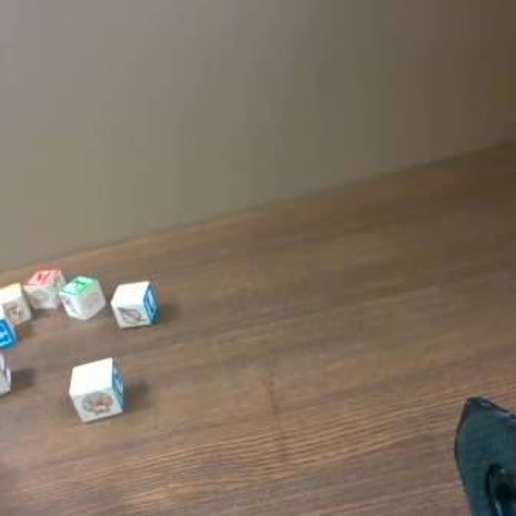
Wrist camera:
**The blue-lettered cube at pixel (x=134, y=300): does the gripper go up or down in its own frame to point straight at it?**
down

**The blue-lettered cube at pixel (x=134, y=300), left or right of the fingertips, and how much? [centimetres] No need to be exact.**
8 cm left

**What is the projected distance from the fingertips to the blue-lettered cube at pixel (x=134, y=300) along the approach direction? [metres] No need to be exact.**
0.31 m

